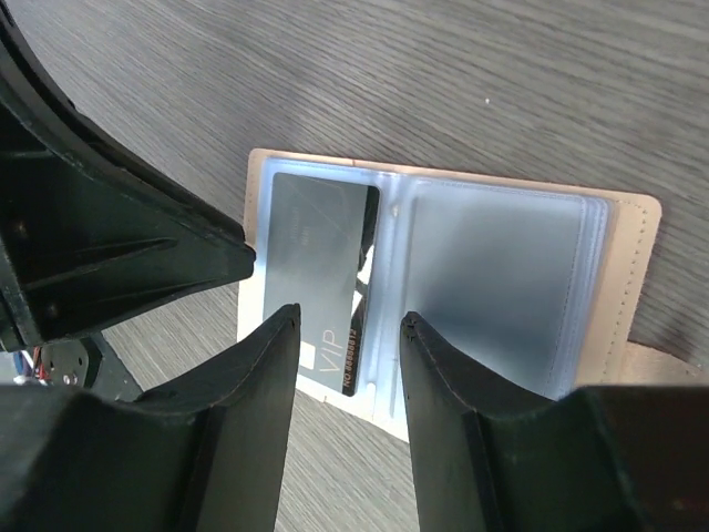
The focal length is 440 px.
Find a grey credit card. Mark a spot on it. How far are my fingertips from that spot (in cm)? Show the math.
Where the fingertips would meet: at (347, 318), depth ~ 14.9 cm
Grey credit card: at (324, 221), depth ~ 18.1 cm
Ahead = object depth - fingertip depth = 18.1 - 14.9 = 3.2 cm
Right of the fingertips ~ -1.1 cm
Down from the fingertips ~ -3.6 cm
Distance = sqrt(ahead**2 + right**2 + down**2) = sqrt(3.2**2 + (-1.1)**2 + (-3.6)**2) = 4.9 cm
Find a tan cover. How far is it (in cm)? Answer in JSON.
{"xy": [636, 211], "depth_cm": 11.9}
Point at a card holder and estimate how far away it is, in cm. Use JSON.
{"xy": [596, 237], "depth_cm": 12.5}
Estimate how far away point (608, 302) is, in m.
0.125
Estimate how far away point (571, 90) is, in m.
0.125
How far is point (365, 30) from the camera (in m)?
0.162
